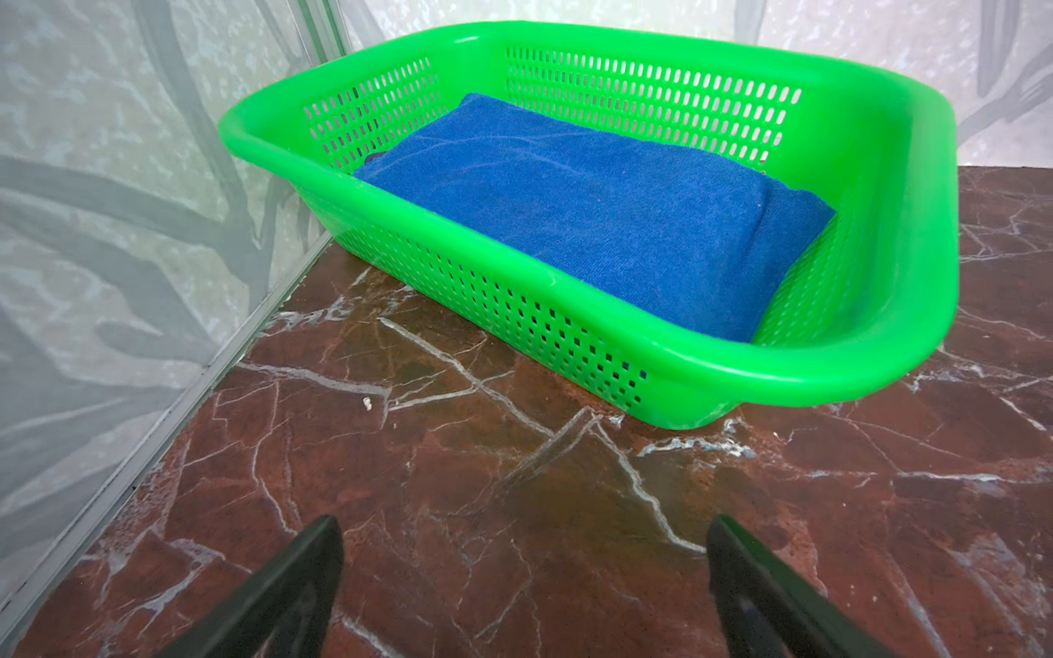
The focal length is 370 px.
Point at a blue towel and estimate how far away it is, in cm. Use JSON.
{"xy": [569, 199], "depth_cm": 23.0}
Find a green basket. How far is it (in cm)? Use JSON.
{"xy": [912, 285], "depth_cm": 11.1}
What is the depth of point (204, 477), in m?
0.188
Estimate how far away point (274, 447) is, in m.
0.196
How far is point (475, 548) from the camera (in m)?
0.161
